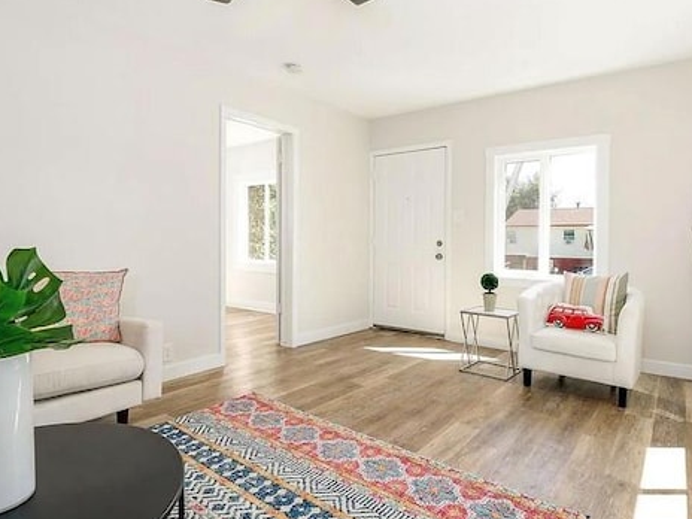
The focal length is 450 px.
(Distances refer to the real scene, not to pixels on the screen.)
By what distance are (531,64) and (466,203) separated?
139 cm

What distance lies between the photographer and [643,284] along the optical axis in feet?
11.4

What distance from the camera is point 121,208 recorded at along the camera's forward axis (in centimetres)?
302

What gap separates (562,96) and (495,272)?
1605 mm

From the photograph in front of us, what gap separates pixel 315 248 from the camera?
14.7ft

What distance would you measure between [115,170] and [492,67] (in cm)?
282

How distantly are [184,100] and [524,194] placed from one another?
297 centimetres

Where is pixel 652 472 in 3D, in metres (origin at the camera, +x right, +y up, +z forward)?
(1.30, -0.90, 1.96)

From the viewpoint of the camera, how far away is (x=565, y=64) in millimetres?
3344

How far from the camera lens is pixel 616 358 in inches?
106

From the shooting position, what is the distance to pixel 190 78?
3343mm

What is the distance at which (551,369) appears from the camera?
2943 millimetres

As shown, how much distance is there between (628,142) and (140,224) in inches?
145

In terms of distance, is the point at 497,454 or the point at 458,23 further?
the point at 458,23

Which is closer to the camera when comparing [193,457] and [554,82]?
[193,457]

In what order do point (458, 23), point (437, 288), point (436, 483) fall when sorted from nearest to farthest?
1. point (436, 483)
2. point (458, 23)
3. point (437, 288)

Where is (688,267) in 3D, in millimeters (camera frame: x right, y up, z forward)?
(2468, -56, 3309)

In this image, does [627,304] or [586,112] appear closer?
[627,304]

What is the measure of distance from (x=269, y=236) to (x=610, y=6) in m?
4.79

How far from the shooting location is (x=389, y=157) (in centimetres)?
495

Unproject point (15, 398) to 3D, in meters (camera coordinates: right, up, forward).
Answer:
(-0.74, -0.31, 1.01)

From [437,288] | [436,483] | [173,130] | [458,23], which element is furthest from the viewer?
[437,288]

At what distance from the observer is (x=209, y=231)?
3.52 meters
